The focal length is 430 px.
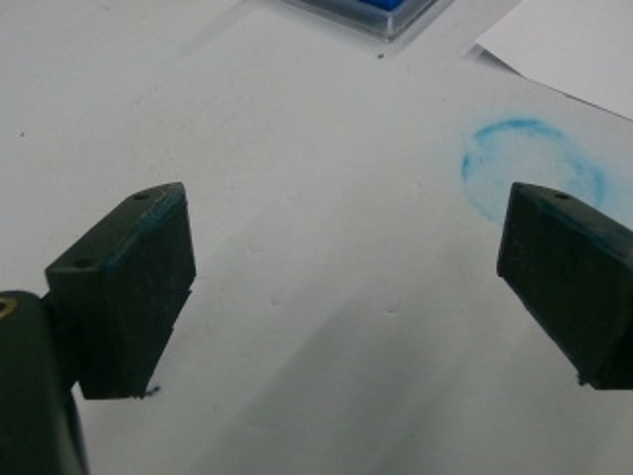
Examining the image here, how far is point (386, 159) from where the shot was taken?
0.157 meters

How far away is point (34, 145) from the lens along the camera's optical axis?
0.191m

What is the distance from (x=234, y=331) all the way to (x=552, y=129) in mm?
131

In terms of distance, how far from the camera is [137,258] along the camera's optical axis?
77 mm

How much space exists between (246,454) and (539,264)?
0.289 feet

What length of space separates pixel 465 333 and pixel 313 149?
8.7 centimetres

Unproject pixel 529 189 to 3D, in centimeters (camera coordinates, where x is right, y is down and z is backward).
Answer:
(4.7, -1.1, -9.4)

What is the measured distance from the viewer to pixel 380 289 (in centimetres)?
13.2

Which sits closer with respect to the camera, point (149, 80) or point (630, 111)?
point (630, 111)

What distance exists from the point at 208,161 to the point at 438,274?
0.098 m

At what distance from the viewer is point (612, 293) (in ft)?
0.237

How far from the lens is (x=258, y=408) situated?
0.120 meters

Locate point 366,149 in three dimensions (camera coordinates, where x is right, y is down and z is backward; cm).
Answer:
(1.9, -3.3, -16.1)

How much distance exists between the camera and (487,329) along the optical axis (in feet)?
0.399

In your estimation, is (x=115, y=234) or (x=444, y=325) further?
(x=444, y=325)

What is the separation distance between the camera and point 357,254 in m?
0.140

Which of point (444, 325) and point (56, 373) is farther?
point (444, 325)

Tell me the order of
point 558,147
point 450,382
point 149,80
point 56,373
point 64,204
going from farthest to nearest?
point 149,80 → point 64,204 → point 558,147 → point 450,382 → point 56,373

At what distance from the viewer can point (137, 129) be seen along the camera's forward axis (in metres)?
0.186

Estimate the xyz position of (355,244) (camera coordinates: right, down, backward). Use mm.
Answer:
(13, 2, -142)

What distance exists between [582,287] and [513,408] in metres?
0.047

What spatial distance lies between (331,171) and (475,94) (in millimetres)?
66

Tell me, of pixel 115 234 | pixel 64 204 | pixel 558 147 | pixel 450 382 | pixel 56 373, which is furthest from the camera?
pixel 64 204
